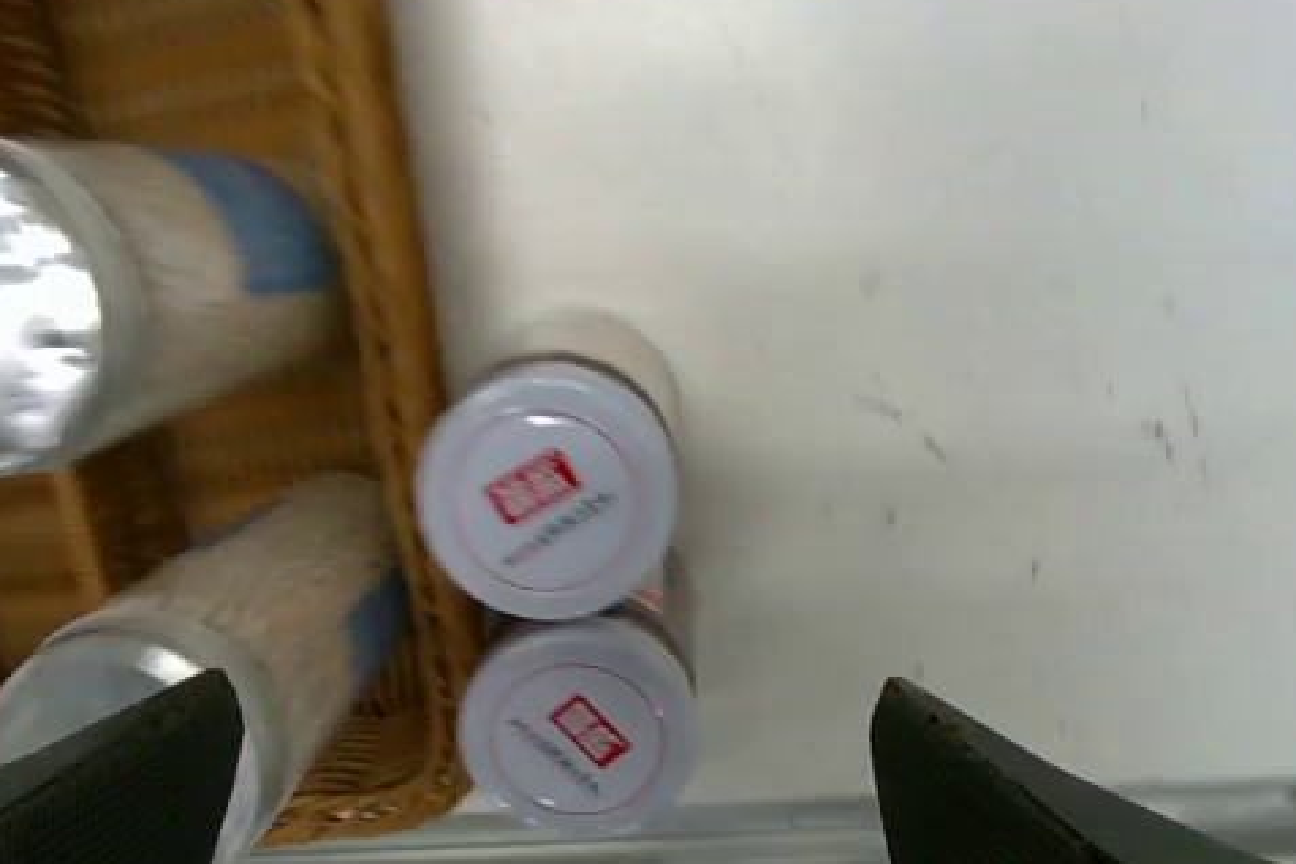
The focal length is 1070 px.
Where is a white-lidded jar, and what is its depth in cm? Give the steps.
Pixel: (547, 474)
Endpoints: (419, 465), (675, 465)
Size in the image = 675 - 419 = 256 px
Real size ≈ 6.0 cm
Distance from the camera = focal length * real size / size in the image = 1070 * 6.0 / 256 = 25.1 cm
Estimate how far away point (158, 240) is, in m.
0.200
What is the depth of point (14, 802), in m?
0.097
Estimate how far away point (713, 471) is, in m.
0.342
